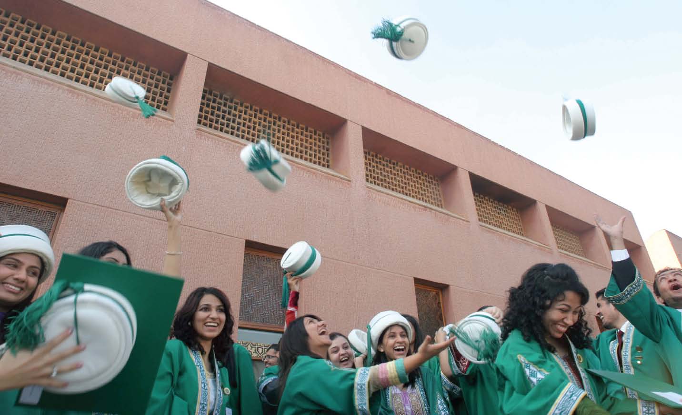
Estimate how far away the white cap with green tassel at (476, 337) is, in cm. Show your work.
Edge pixels: (465, 317), (492, 362)
True size: about 27.6 cm
Size in pixels = sqrt((492 - 465)^2 + (362 - 317)^2) = 52 px
Focal length: about 460 px
Distance = focal length * true size / size in pixels = 460 * 27.6 / 52 = 244.2 cm
